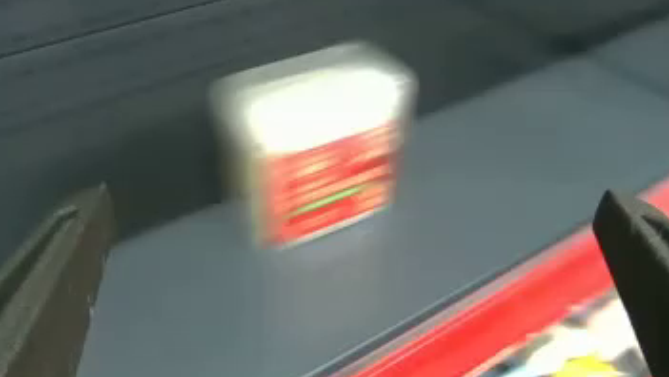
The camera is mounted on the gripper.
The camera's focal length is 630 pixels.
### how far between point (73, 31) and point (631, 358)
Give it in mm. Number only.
753

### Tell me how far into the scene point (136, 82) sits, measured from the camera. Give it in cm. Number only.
52

